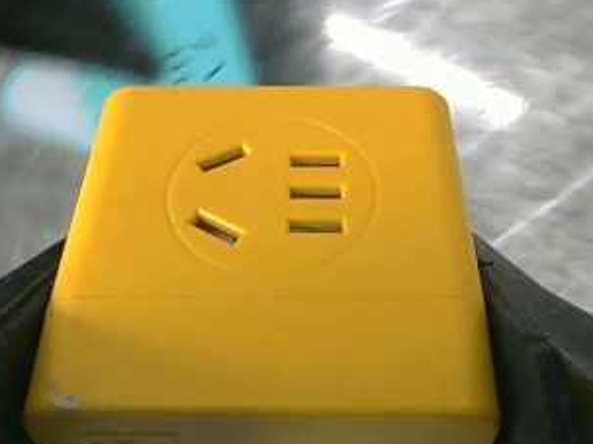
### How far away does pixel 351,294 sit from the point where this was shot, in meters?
Roughly 0.101 meters.

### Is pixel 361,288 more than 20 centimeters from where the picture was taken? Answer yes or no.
No.

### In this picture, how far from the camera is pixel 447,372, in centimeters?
Estimated at 9.5 centimeters.

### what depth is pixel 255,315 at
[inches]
About 3.9 inches from the camera.

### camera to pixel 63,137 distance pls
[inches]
14.0 inches, roughly.

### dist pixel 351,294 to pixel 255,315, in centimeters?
About 1.3 centimeters, straight-line.

